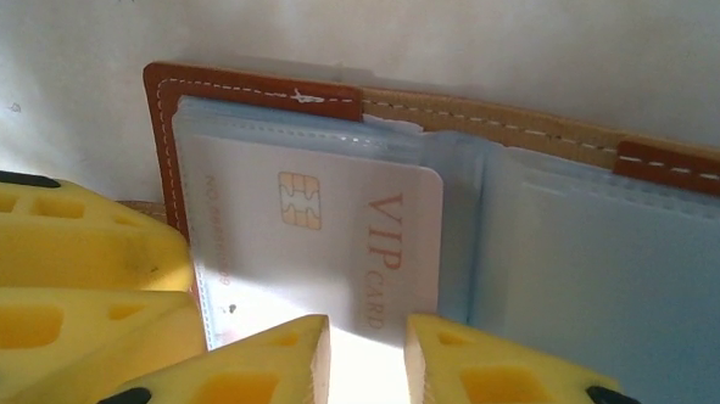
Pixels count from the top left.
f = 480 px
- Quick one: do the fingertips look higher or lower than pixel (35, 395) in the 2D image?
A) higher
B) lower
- A
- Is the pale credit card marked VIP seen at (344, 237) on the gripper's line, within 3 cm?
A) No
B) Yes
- B
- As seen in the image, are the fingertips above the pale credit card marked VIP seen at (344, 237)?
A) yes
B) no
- B
